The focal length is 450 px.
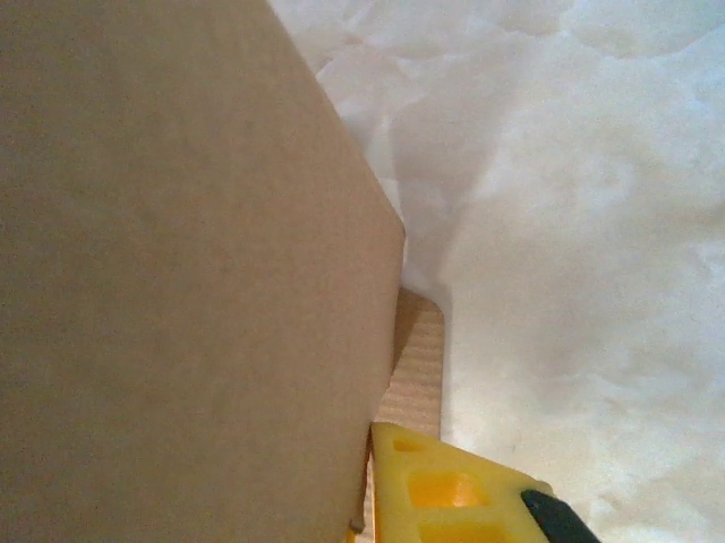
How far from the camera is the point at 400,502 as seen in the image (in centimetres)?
6.1

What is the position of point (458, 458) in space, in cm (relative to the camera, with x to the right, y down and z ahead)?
(1.6, 3.0, 7.3)

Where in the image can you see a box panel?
(169, 282)

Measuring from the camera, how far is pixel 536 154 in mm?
135

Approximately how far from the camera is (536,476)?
13.0cm

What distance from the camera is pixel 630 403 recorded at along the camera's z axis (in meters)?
0.121

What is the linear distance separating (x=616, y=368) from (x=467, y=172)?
73mm

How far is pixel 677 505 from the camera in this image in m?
0.115

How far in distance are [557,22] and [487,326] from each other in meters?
0.095

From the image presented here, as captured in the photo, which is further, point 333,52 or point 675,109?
point 333,52

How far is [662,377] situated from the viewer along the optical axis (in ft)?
0.387

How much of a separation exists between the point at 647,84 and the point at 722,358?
3.01 inches

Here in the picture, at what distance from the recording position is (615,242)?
124 mm

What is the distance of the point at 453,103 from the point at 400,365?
88 mm

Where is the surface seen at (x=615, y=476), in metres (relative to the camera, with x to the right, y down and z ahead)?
(0.069, 0.055, 0.121)

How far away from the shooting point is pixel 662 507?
4.57 inches

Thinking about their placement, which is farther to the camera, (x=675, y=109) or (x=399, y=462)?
(x=675, y=109)
